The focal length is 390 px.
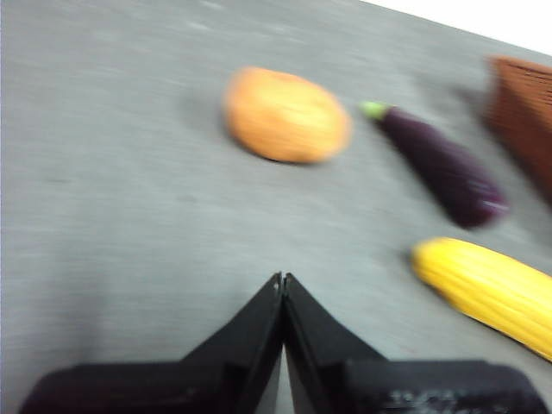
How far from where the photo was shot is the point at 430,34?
674mm

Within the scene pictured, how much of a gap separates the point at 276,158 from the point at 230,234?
81mm

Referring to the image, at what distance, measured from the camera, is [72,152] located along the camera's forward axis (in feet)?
0.808

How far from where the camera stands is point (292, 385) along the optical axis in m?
0.109

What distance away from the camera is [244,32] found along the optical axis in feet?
1.493

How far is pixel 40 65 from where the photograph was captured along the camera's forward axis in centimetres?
29.8

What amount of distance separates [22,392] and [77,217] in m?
0.091

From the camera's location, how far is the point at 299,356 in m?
0.092

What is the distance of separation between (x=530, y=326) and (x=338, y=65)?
34.9cm

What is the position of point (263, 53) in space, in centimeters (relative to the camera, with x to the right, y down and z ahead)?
(-2.1, -17.0, 43.1)

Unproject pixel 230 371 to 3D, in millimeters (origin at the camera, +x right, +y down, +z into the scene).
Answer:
(-8, 25, 61)

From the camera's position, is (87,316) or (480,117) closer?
(87,316)

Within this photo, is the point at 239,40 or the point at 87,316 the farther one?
the point at 239,40

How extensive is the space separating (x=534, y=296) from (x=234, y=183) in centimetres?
19.6

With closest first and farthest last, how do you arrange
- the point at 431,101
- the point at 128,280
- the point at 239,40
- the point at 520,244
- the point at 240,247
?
the point at 128,280, the point at 240,247, the point at 520,244, the point at 239,40, the point at 431,101

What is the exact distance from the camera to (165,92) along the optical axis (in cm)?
32.2

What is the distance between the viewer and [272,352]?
0.106 metres

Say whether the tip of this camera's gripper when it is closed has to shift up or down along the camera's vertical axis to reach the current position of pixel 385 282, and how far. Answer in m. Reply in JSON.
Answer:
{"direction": "down", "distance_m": 0.021}

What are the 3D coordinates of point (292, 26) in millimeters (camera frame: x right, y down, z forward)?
(13, -236, 512)

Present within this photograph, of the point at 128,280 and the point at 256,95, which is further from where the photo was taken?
the point at 256,95

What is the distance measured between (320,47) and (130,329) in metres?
0.421

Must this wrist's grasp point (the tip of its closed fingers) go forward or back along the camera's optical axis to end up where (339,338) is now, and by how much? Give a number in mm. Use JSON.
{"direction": "back", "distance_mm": 45}

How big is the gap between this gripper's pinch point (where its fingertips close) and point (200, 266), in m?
0.094

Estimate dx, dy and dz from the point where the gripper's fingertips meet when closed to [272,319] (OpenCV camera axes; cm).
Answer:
(-0.3, 0.2, -3.1)

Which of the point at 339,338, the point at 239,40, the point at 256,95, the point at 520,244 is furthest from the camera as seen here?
the point at 239,40

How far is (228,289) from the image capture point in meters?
0.211
